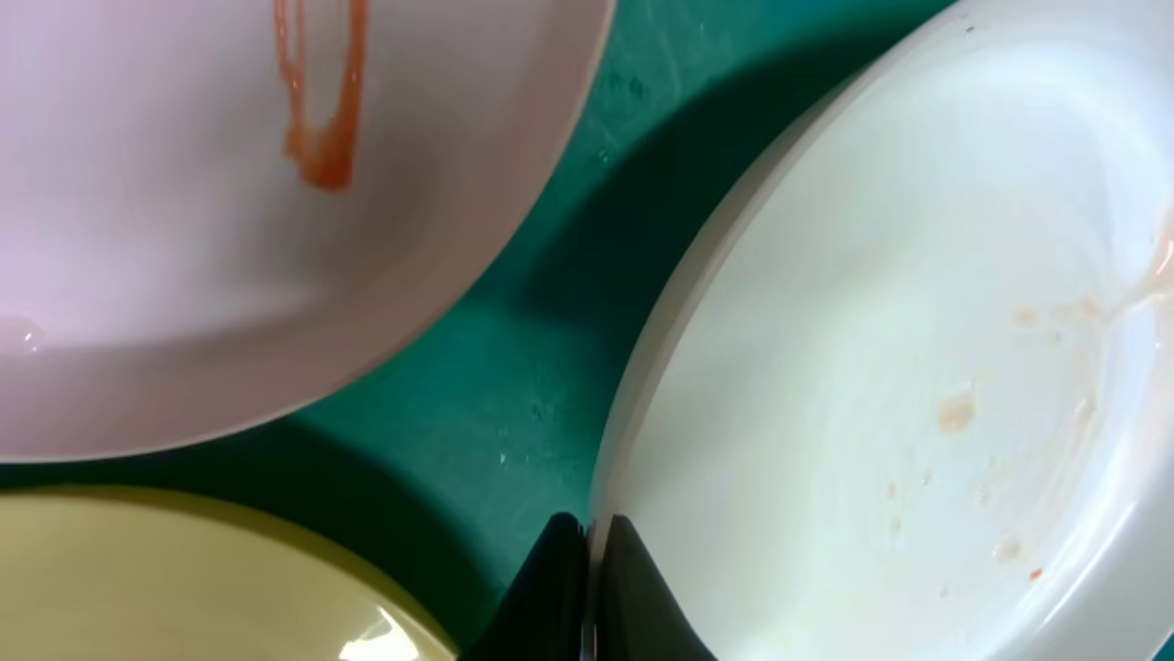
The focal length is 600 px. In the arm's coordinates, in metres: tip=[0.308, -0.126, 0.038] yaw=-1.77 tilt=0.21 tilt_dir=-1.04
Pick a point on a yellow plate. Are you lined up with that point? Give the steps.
Yellow plate: at (153, 575)
Going straight down, the gripper lands at: (556, 419)
Gap right in the picture ≈ -0.090 m
Gap up in the picture ≈ -0.030 m
Picture right, in the arm's axes = (cos(yaw), sin(yaw)) = (cos(-1.77), sin(-1.77)) = (-0.198, -0.980)
Picture up, in the arm's axes = (-sin(yaw), cos(yaw)) = (0.980, -0.198)
Move = gap right * picture right + gap up * picture up = -0.090 * (-0.198, -0.980) + (-0.030) * (0.980, -0.198) = (-0.012, 0.094) m
Target = tip + move = (0.308, -0.126) + (-0.012, 0.094) = (0.296, -0.032) m
Length of the move = sqrt((-0.012)^2 + 0.094^2) = 0.095 m
Lined up (within 0.02 m)? 0.095 >= 0.02, so no
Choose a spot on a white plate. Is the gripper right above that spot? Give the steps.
White plate: at (213, 285)
Going straight down, the gripper lands at: (556, 419)
Gap right in the picture ≈ -0.065 m
Gap up in the picture ≈ 0.035 m
Picture right, in the arm's axes = (cos(yaw), sin(yaw)) = (cos(-1.77), sin(-1.77)) = (-0.198, -0.980)
Picture up, in the arm's axes = (-sin(yaw), cos(yaw)) = (0.980, -0.198)
Move = gap right * picture right + gap up * picture up = -0.065 * (-0.198, -0.980) + 0.035 * (0.980, -0.198) = (0.047, 0.057) m
Target = tip + move = (0.308, -0.126) + (0.047, 0.057) = (0.355, -0.069) m
Length of the move = sqrt(0.047^2 + 0.057^2) = 0.074 m
Lined up (within 0.02 m)? 0.074 >= 0.02, so no
